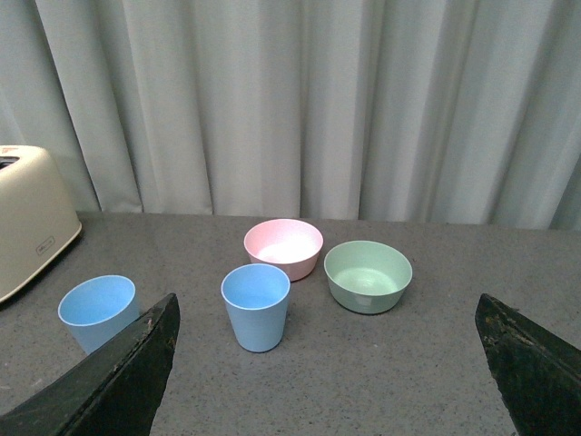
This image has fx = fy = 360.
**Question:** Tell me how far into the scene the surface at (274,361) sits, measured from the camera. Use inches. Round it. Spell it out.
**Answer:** sixteen inches

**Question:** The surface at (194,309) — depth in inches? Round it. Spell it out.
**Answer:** nineteen inches

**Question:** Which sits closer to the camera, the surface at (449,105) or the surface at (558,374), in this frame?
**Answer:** the surface at (558,374)

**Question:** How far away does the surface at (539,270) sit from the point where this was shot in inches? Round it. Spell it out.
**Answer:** twenty-two inches

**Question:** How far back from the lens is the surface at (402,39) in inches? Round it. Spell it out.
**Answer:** twenty-two inches

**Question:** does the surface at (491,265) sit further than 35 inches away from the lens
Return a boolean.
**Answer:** false

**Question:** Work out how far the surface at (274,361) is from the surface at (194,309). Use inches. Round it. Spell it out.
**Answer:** six inches

